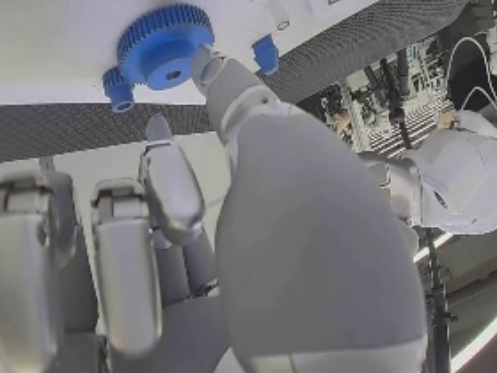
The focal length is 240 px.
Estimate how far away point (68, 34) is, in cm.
10.2
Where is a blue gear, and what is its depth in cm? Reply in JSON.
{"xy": [158, 50], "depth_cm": 13.3}
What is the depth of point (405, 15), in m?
0.272
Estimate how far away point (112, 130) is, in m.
0.298
